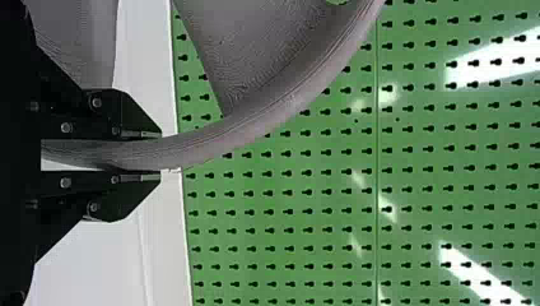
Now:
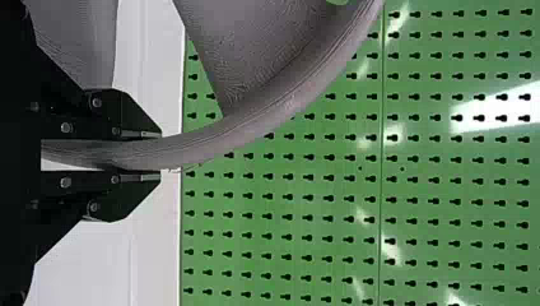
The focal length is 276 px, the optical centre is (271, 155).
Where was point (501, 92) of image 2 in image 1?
[496, 35]
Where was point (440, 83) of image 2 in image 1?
[434, 29]
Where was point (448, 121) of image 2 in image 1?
[443, 69]
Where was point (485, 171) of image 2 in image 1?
[479, 117]
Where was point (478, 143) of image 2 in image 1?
[472, 89]
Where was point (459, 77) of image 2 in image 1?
[454, 21]
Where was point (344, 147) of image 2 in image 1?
[339, 101]
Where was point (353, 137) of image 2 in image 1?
[348, 89]
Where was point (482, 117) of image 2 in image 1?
[476, 62]
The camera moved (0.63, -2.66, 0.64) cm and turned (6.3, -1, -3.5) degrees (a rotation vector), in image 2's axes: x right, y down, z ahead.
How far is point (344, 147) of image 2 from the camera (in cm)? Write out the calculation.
Match in image 1: (339, 101)
Lens distortion: small
With the camera's turn undone = (339, 101) rotated by (-6.3, 1, 3.5) degrees = (345, 136)
Parallax in y = 136 − 147 = -11 px
Pixels from centre = 136 − 155 = -19 px
Depth = (focal length × move down − pixels from centre × move ahead) / parallax = (276 × (-2.66) − (-19) × 0.64) / (-11) = (-734.16 − (-12.16)) / (-11) = -722 / (-11) = 65.6 cm
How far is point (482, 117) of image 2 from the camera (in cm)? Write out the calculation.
Match in image 1: (476, 62)
Lens distortion: small
With the camera's turn undone = (476, 62) rotated by (-6.3, 1, 3.5) degrees = (482, 106)
Parallax in y = 106 − 117 = -11 px
Pixels from centre = 106 − 155 = -49 px
Depth = (focal length × move down − pixels from centre × move ahead) / parallax = (276 × (-2.66) − (-49) × 0.64) / (-11) = (-734.16 − (-31.36)) / (-11) = -702.8 / (-11) = 63.9 cm
